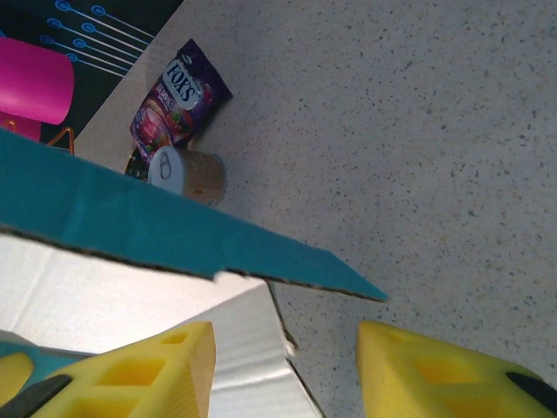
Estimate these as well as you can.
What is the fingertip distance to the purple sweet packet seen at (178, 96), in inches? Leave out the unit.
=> 15.8
